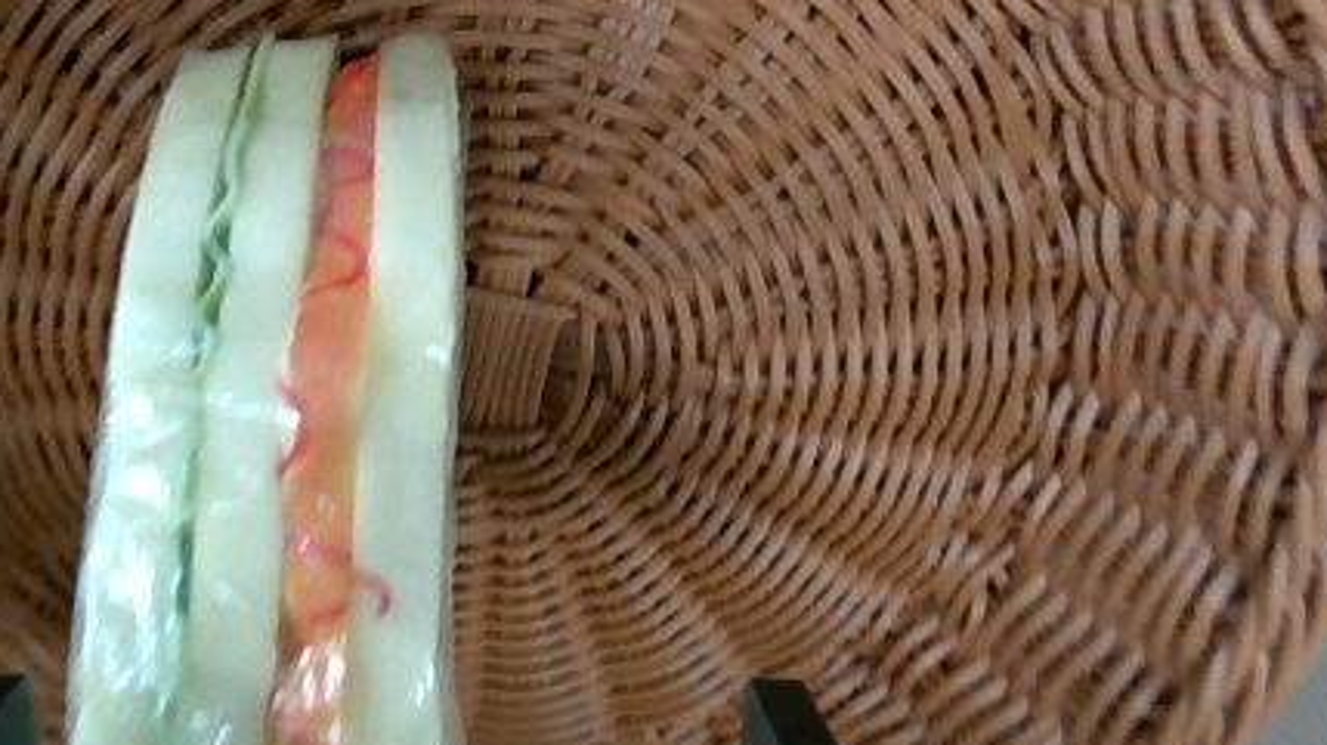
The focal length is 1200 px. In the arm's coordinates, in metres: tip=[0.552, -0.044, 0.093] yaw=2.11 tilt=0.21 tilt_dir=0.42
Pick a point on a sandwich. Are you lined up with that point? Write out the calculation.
Sandwich: pixel (279, 545)
Where the gripper would land: (399, 696)
Gap right in the image ~ -0.015 m
Gap up in the image ~ 0.022 m
Image right, in the arm's axes = (cos(yaw), sin(yaw)) = (cos(2.11), sin(2.11)) = (-0.513, 0.858)
Image up, in the arm's axes = (-sin(yaw), cos(yaw)) = (-0.858, -0.513)
Move = gap right * image right + gap up * image up = -0.015 * (-0.513, 0.858) + 0.022 * (-0.858, -0.513) = (-0.011, -0.024) m
Target = tip + move = (0.552, -0.044) + (-0.011, -0.024) = (0.541, -0.068) m
Distance to move = sqrt((-0.011)**2 + (-0.024)**2) = 0.026 m
Lined up (within 0.02 m)? 0.026 >= 0.02, so no
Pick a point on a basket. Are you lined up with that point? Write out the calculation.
Basket: pixel (880, 177)
Where the gripper would land: (399, 696)
Gap right in the image ~ 0.082 m
Gap up in the image ~ 0.051 m
Image right, in the arm's axes = (cos(yaw), sin(yaw)) = (cos(2.11), sin(2.11)) = (-0.513, 0.858)
Image up, in the arm's axes = (-sin(yaw), cos(yaw)) = (-0.858, -0.513)
Move = gap right * image right + gap up * image up = 0.082 * (-0.513, 0.858) + 0.051 * (-0.858, -0.513) = (-0.086, 0.044) m
Target = tip + move = (0.552, -0.044) + (-0.086, 0.044) = (0.466, 0.000) m
Distance to move = sqrt((-0.086)**2 + 0.044**2) = 0.097 m
Lined up (within 0.02 m)? 0.097 >= 0.02, so no
